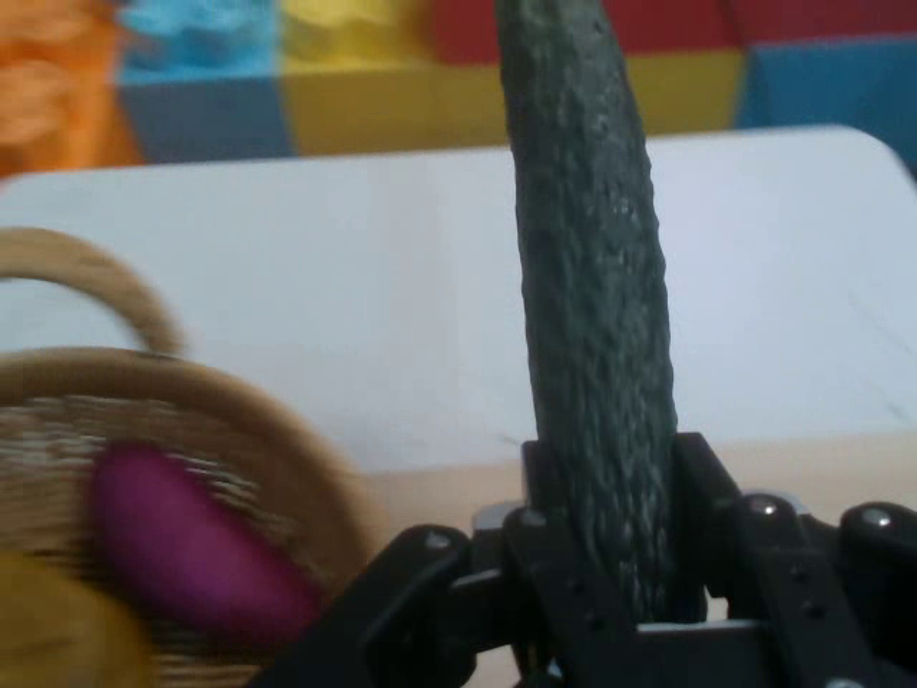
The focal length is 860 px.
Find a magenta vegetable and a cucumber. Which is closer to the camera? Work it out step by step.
Magenta vegetable: at (185, 536), depth ≈ 32.6 cm
Cucumber: at (591, 328), depth ≈ 15.7 cm
Compare the depths: 15.7 < 32.6
Closer: cucumber
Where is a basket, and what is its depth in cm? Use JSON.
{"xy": [215, 417], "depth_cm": 35.0}
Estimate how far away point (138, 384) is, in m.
0.35
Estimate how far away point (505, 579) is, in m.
0.14
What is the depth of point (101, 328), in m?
0.46
